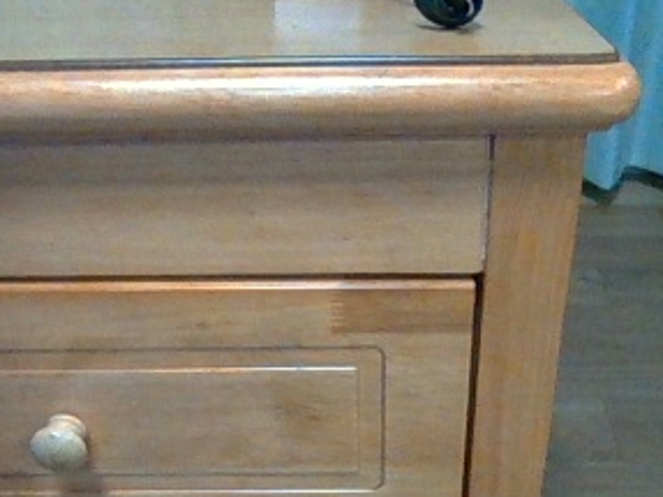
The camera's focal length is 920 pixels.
(1) What's farther from the viewpoint: the surface at (x=391, y=109) or the surface at (x=423, y=472)? Use a full sentence.
Solution: Of the surface at (x=391, y=109) and the surface at (x=423, y=472), the one sitting further away is the surface at (x=423, y=472).
(2) Determine whether the surface at (x=209, y=322) is positioned at a distance of less than 10 inches from the camera. Answer yes or no.
Solution: no
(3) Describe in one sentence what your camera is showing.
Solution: A close view of the corner of a light brown wooden cabinet with a knobbed drawer, a dark curved object on its top, and a blue-green curtain-like hanging and grey floor to the right.
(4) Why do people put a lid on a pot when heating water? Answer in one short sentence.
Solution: A lid traps heat so the water boils faster.
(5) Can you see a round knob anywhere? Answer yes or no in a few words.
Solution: Yes, there is one.
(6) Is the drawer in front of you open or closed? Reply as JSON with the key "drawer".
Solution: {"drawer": "closed"}
